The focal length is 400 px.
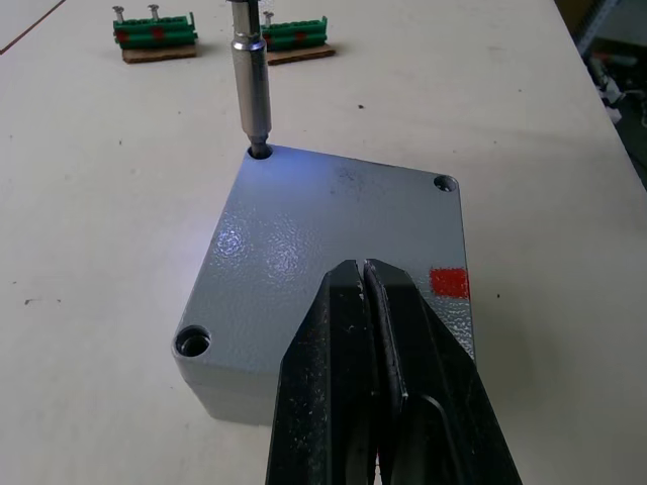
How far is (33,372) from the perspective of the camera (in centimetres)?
13.4

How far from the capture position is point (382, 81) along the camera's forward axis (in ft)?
0.85

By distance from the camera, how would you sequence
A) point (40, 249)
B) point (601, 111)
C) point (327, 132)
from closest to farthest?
point (40, 249)
point (327, 132)
point (601, 111)

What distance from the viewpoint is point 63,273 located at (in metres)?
0.16

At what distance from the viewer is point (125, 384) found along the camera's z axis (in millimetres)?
135

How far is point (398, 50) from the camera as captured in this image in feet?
0.94

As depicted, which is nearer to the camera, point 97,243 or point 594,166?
point 97,243

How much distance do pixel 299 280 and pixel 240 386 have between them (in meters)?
0.03

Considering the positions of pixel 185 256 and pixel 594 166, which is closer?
pixel 185 256

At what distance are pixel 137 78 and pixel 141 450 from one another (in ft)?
0.67

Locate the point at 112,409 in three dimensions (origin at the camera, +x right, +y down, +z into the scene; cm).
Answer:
(-7.0, 5.6, 13.0)

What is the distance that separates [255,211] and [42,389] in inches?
3.74

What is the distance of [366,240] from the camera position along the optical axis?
0.381 ft

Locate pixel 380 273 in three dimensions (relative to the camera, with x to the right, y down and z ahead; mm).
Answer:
(13, 7, 92)

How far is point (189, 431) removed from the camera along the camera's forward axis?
0.13 metres

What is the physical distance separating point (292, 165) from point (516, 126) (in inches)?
7.09

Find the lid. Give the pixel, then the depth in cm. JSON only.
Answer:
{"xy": [335, 244], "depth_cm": 11.4}

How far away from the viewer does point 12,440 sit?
12.2cm
